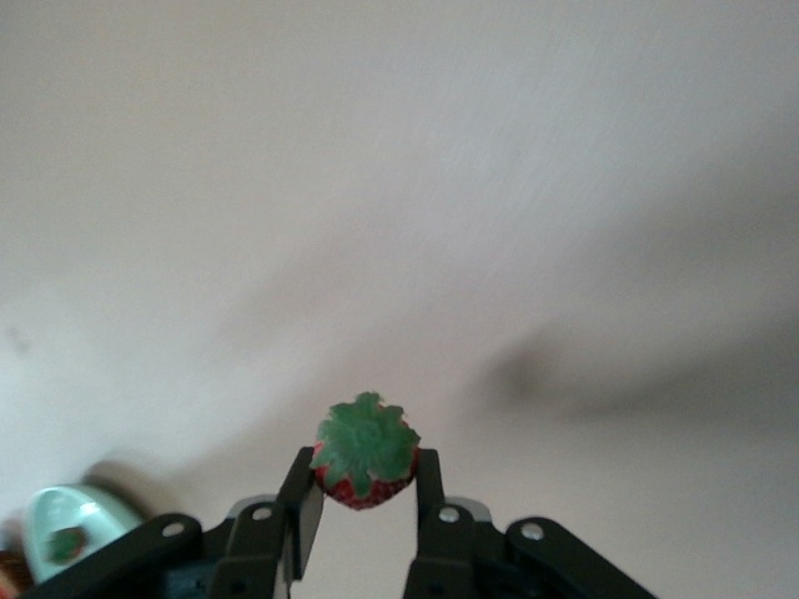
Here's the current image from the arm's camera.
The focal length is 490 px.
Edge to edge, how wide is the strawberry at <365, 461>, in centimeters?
A gripper closing on the strawberry at <365, 461> needs an opening of about 3.0 cm.
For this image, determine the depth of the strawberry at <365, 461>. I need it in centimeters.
The range from the camera to the strawberry at <365, 461> is 13.1 cm.
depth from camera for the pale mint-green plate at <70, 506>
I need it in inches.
The z-distance from the camera to the pale mint-green plate at <70, 506> is 16.9 in.
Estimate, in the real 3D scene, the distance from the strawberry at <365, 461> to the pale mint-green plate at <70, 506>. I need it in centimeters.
The Euclidean distance from the strawberry at <365, 461> to the pale mint-green plate at <70, 506> measures 43.8 cm.
